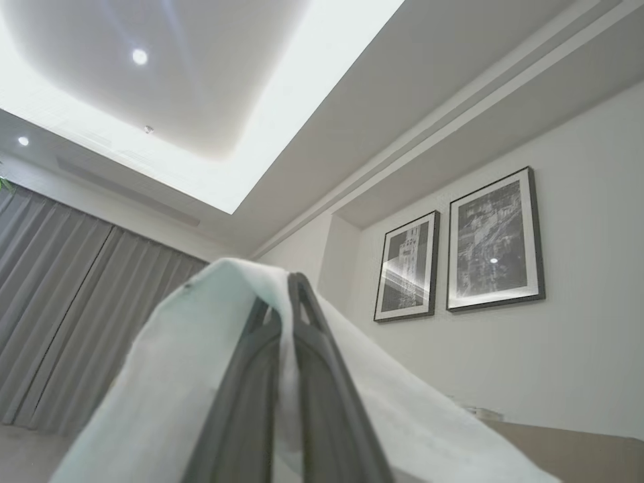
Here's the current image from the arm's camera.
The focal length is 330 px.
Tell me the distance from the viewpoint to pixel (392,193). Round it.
2.21 m.

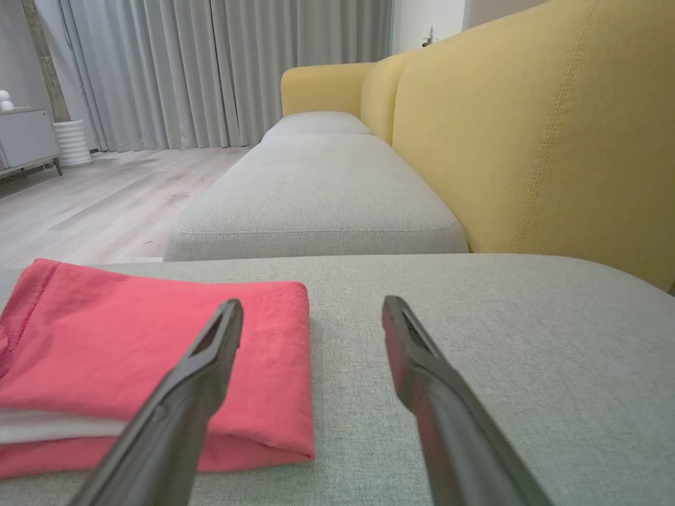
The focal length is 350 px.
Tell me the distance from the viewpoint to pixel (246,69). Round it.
3.30 m.

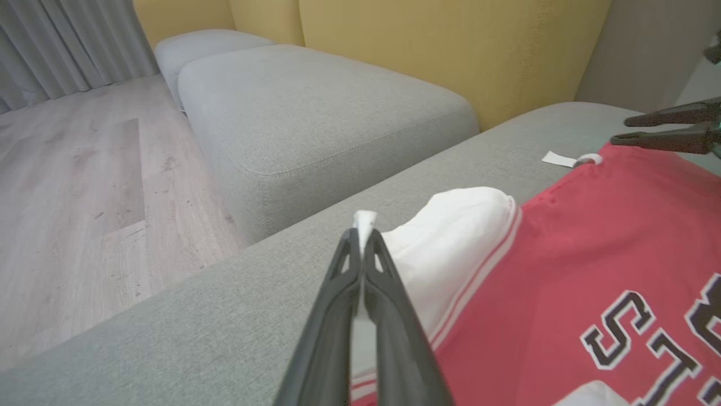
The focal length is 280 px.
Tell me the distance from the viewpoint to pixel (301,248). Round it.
0.26 m.

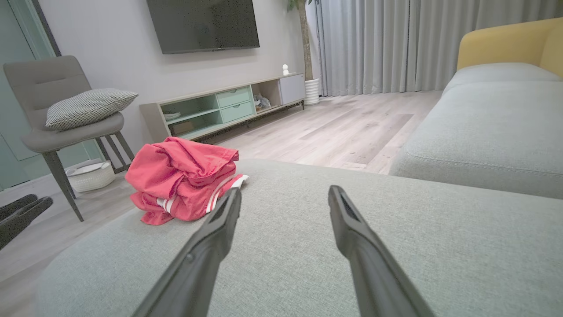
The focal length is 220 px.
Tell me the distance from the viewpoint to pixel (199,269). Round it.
0.07 m.

